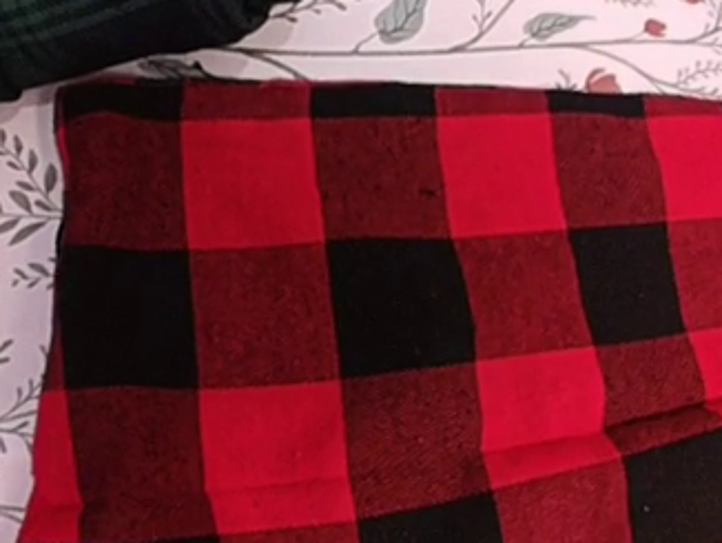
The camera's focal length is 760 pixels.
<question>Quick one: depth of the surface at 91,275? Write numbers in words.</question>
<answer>Nineteen centimetres.</answer>
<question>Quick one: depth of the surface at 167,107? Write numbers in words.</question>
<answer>Twenty-one centimetres.</answer>
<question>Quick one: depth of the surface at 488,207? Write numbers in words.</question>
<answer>Twenty-three centimetres.</answer>
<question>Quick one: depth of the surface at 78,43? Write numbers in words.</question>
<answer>Nineteen centimetres.</answer>
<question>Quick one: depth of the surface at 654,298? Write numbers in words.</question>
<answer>Twenty-three centimetres.</answer>
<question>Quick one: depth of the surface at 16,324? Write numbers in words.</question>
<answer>Nineteen centimetres.</answer>
